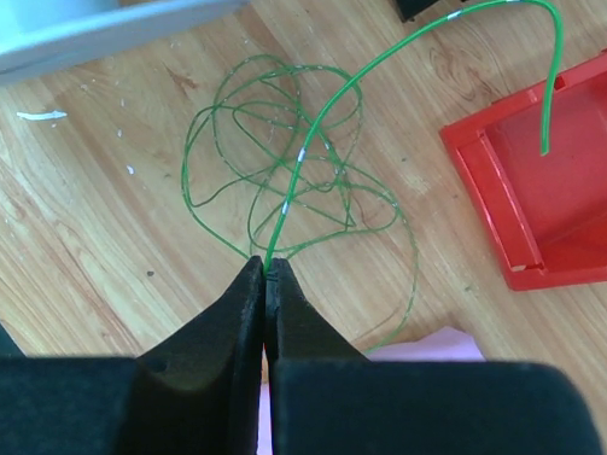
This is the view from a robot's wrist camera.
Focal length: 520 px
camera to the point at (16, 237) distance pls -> 0.356 meters.
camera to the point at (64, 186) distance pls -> 0.355 meters.
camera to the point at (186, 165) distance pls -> 0.359 meters.
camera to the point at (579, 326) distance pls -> 0.386 meters.
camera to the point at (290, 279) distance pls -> 0.125 meters.
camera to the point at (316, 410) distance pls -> 0.032 meters.
